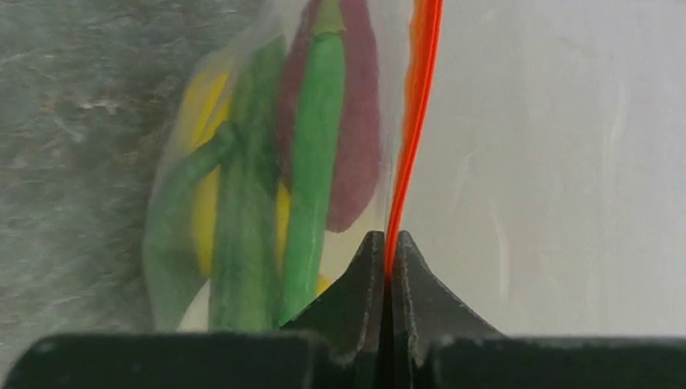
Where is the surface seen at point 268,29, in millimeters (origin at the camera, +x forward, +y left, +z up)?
(388, 55, 124)

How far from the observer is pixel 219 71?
1.191 ft

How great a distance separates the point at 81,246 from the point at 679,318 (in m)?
0.34

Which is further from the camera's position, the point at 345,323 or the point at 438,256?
the point at 438,256

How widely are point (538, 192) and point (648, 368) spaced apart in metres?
0.29

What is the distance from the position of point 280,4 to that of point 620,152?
268 millimetres

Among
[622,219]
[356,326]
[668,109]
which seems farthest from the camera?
[622,219]

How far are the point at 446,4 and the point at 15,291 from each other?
304mm

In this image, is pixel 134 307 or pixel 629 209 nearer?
pixel 629 209

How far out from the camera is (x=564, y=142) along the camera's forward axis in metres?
0.29

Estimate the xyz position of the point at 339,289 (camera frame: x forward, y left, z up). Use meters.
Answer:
(0.100, 0.000, -0.018)

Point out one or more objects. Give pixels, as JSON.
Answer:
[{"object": "purple-red sweet potato", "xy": [359, 109]}, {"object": "clear zip-top bag", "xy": [173, 252]}]

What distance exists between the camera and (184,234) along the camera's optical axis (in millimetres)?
333

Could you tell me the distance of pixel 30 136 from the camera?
0.954 feet

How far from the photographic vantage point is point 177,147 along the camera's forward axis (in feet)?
1.14

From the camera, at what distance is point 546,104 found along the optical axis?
0.30 metres

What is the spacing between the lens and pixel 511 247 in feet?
1.06

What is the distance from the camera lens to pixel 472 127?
1.098ft
